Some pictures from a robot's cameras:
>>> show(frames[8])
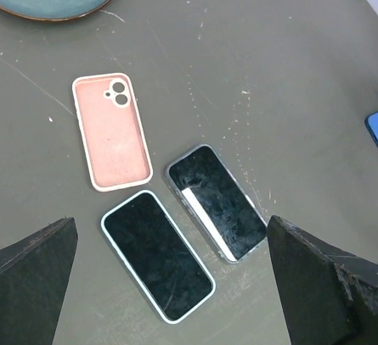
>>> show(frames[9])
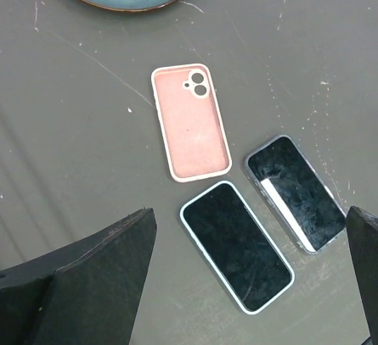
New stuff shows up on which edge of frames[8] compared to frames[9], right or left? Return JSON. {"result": "right"}
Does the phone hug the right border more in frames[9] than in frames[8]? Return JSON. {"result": "yes"}
